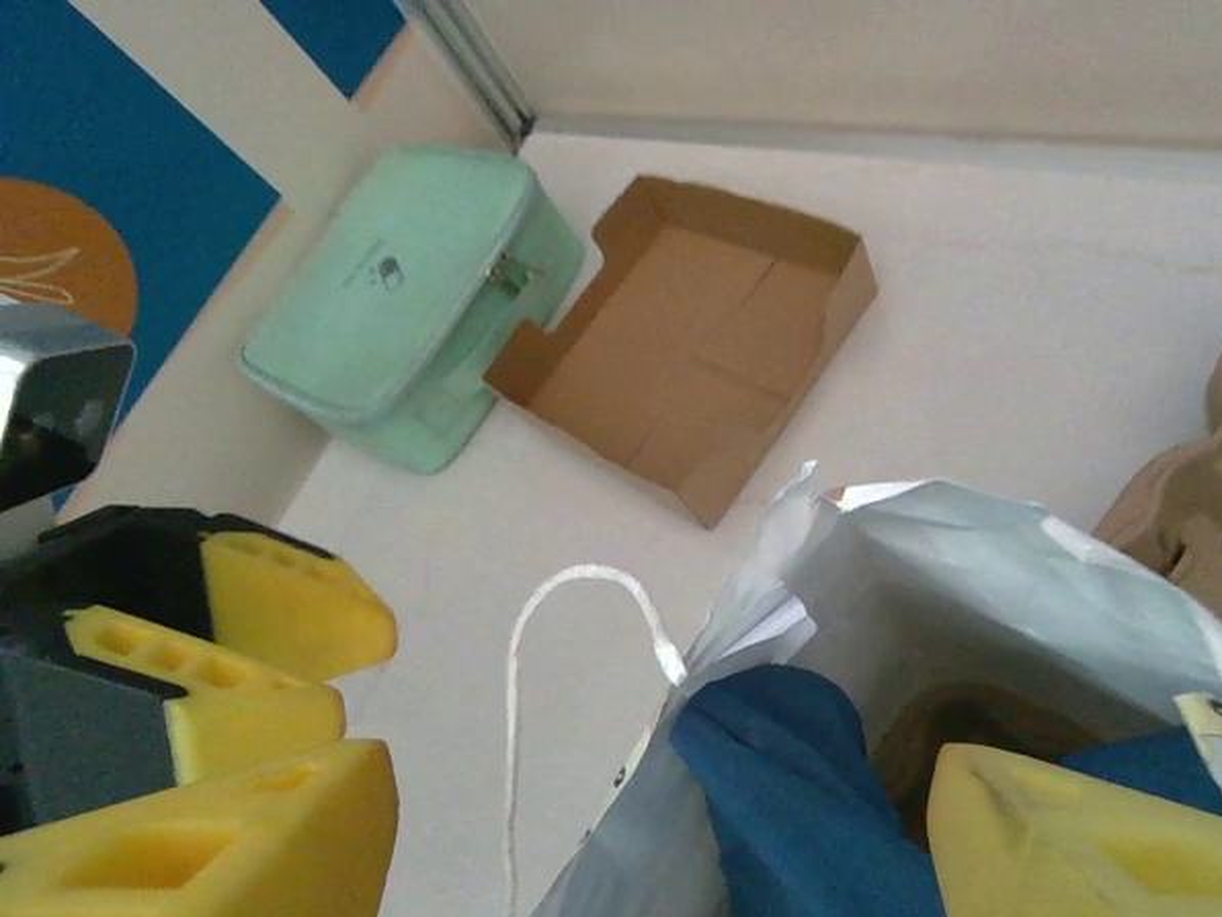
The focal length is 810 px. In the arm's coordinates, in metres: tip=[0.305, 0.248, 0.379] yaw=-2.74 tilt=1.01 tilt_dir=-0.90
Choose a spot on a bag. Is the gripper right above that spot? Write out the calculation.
Bag: at (1077, 641)
Spot straight below the gripper: (856, 854)
Offset right in the image ≈ 0.060 m
Offset up in the image ≈ 0.054 m
Image right, in the arm's axes = (cos(yaw), sin(yaw)) = (cos(-2.74), sin(-2.74)) = (-0.920, -0.391)
Image up, in the arm's axes = (-sin(yaw), cos(yaw)) = (0.391, -0.920)
Move = offset right × image right + offset up × image up = 0.060 × (-0.920, -0.391) + 0.054 × (0.391, -0.920) = (-0.034, -0.073) m
Goal = tip + move = (0.305, 0.248) + (-0.034, -0.073) = (0.271, 0.175) m
Distance to move = √((-0.034)² + (-0.073)²) = 0.081 m
Lined up (within 0.02 m)? 0.081 ≥ 0.02, so no
